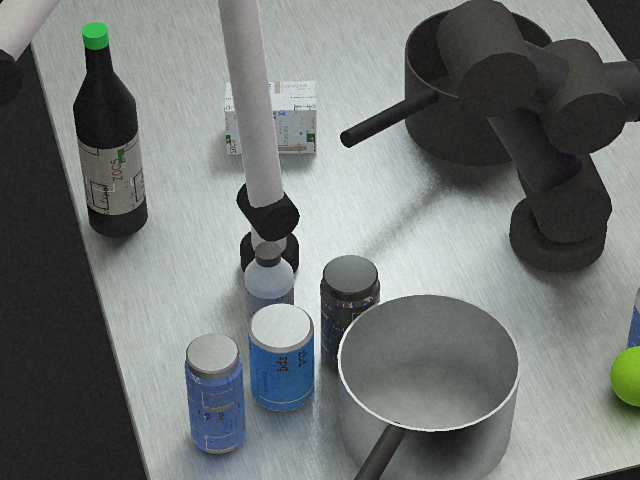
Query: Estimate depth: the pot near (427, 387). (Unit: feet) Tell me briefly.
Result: About 6.3 feet from the camera.
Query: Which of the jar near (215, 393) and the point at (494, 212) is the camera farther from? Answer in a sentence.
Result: My answer is the point at (494, 212).
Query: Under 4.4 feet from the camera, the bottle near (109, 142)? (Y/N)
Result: N
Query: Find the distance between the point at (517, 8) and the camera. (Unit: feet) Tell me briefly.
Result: 8.0 feet, roughly.
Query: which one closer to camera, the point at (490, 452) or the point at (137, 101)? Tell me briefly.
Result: Should be the point at (490, 452).
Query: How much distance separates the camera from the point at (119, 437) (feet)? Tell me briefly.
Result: 9.6 feet, roughly.
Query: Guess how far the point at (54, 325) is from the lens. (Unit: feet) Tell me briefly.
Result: Roughly 10.2 feet.
